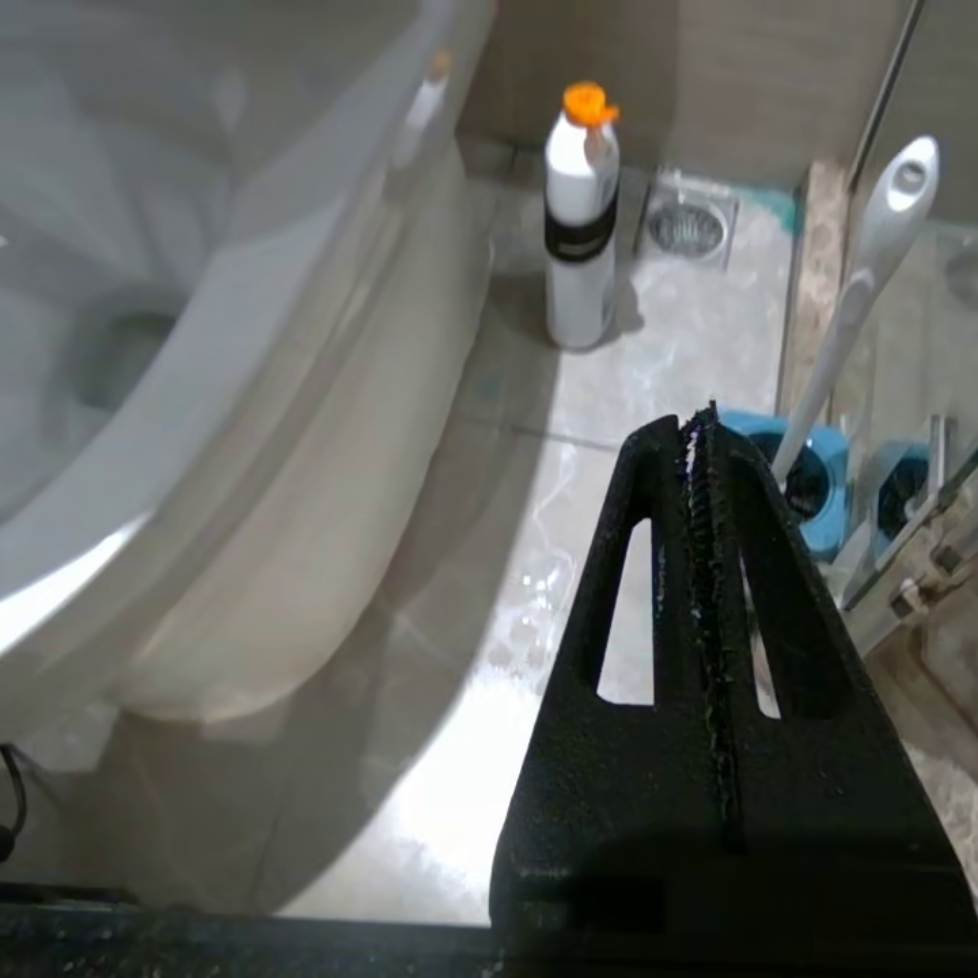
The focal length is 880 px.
[request] What's the actual width across the white bottle at [580, 154]? (in cm) No need to be exact. Say it as you would aloud.
[reply] Six centimetres.
[request] Estimate the real-world distance between the toilet bowl at [110, 256] and the white bottle at [580, 154]. (in cm) No need to be exact. Say it as you would aloud.
[reply] Thirty-three centimetres.
[request] i need the depth for the floor drain at [689, 232]
(in cm) No need to be exact. Say it as you would aloud.
[reply] Ninety-five centimetres.
